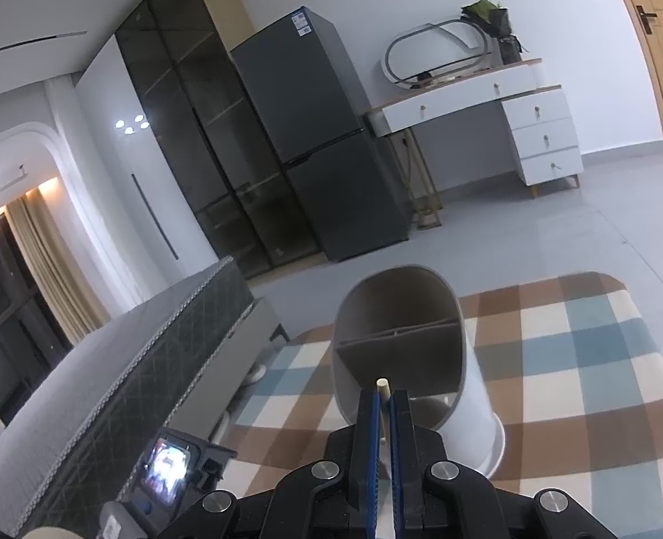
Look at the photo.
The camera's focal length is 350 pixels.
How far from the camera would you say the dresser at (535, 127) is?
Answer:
1.42 meters
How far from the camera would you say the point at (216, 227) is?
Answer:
2.31 meters
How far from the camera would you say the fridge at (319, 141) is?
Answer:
1.73 meters
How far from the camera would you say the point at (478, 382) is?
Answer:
0.22 meters
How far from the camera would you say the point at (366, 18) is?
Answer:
1.77 meters
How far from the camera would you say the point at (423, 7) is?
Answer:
1.64 meters
